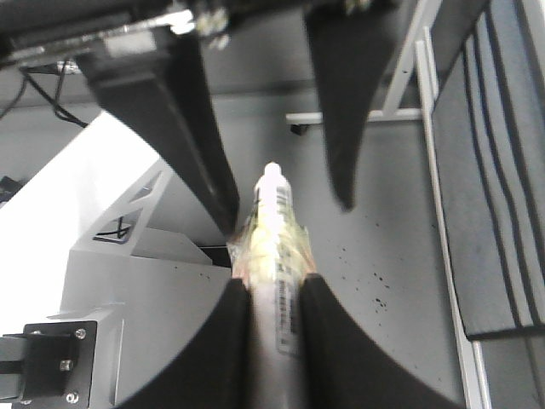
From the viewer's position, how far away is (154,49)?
10.9 cm

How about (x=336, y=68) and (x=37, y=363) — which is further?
(x=37, y=363)

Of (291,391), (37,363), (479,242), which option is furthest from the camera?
(479,242)

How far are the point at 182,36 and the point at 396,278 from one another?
1.057 metres

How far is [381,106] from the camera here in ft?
3.837

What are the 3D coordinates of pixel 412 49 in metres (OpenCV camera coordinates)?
(0.292, -0.312, 0.898)

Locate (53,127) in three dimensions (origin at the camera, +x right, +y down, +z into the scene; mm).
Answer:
(-733, -225, 1385)

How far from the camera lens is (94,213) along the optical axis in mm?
486

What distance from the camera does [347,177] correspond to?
135 mm

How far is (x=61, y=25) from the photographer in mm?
115

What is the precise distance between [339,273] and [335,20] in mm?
1045

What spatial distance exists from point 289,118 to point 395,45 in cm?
113.2

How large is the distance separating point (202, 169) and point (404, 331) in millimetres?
1029

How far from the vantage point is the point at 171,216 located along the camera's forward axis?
120.9 centimetres

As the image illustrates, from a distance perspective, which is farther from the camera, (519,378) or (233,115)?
(233,115)

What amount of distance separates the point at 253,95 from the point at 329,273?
61.3 centimetres

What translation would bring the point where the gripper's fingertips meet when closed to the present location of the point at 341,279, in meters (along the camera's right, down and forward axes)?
(0.171, 0.187, 0.982)

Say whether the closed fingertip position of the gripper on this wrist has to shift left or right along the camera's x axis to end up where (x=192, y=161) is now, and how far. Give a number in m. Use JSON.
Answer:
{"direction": "left", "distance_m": 0.026}

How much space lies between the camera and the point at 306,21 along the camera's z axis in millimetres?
104

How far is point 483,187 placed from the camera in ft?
1.758

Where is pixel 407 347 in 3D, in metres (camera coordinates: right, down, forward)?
(0.321, 0.369, 1.025)

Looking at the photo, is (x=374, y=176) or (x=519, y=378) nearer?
(x=519, y=378)

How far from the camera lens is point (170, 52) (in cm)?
11.2

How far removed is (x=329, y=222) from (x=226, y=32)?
106.0 cm

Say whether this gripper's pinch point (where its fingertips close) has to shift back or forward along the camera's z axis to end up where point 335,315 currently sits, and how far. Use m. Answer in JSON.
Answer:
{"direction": "back", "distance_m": 0.026}

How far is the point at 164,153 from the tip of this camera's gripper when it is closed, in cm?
5.6

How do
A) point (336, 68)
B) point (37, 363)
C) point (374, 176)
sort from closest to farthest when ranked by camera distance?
point (336, 68)
point (37, 363)
point (374, 176)
